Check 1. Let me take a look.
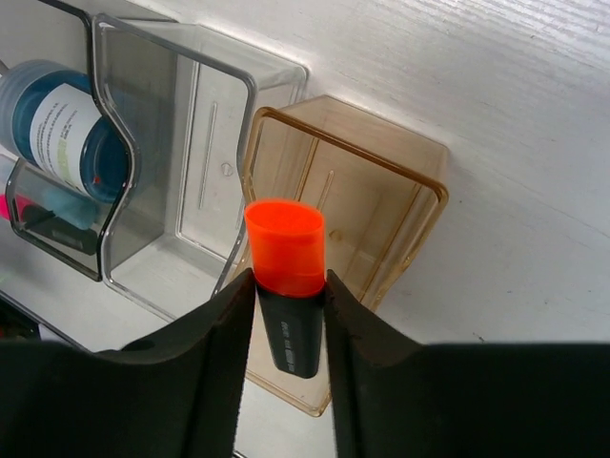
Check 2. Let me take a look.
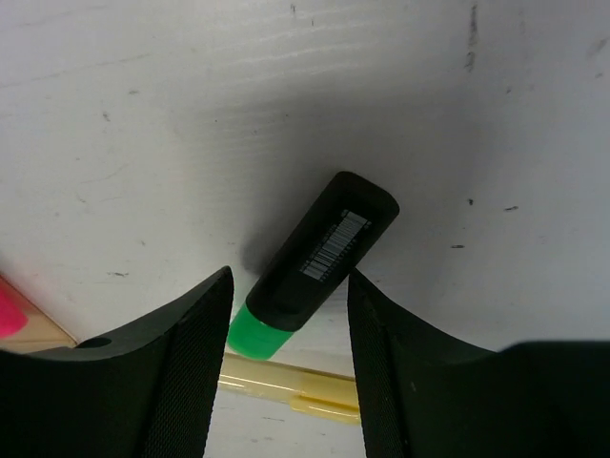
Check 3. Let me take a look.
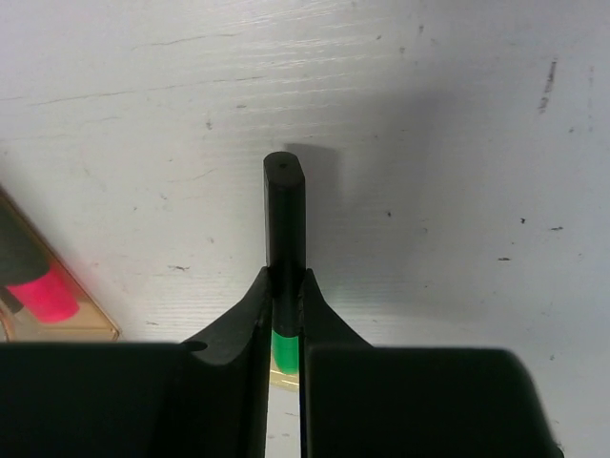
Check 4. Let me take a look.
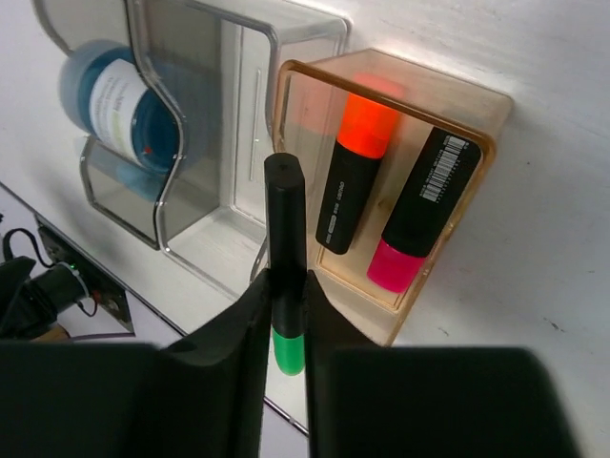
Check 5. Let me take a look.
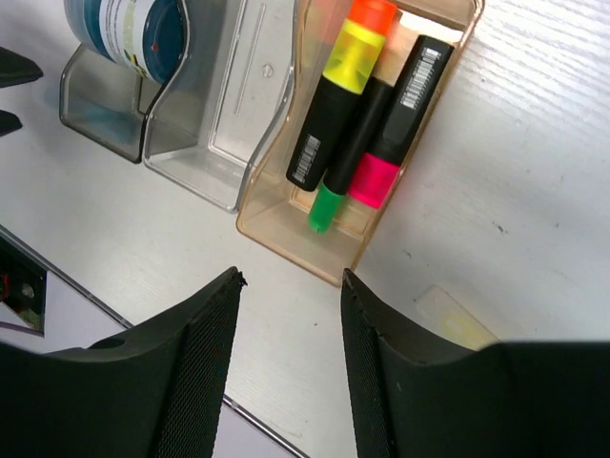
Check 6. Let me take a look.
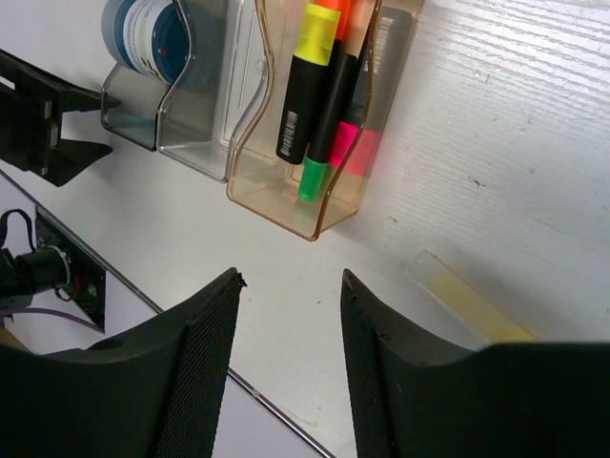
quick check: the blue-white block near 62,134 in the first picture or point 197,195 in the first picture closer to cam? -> blue-white block near 62,134 in the first picture
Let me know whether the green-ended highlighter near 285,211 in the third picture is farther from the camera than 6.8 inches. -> No
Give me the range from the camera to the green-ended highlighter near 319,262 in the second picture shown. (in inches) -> 5.1
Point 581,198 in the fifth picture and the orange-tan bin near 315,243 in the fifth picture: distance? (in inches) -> 6.3
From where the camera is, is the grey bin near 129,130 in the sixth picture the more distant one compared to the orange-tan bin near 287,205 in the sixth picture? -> Yes
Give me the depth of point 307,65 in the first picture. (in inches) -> 7.6
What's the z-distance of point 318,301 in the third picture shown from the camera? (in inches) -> 4.2
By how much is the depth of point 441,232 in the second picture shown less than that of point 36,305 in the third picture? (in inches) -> 2.9
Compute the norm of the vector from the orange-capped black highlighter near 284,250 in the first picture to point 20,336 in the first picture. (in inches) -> 19.9
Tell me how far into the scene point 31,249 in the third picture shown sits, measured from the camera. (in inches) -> 7.5
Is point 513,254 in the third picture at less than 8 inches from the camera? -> Yes
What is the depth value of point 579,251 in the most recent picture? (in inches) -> 8.4
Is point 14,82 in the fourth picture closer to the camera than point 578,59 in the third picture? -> No
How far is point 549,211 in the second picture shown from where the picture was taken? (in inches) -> 4.6
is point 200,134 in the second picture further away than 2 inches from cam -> Yes
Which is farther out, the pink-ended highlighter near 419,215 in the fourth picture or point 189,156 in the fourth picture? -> point 189,156 in the fourth picture
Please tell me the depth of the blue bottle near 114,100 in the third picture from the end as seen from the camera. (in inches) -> 7.9
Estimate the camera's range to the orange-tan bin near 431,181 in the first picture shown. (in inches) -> 5.1
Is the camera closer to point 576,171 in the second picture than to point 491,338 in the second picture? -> Yes
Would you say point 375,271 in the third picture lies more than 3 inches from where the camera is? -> Yes
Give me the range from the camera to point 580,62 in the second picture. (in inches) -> 3.5
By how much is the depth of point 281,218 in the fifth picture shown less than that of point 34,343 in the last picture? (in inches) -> 20.4
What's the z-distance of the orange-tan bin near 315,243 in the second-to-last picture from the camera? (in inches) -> 9.9
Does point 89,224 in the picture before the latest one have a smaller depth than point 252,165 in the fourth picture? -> No
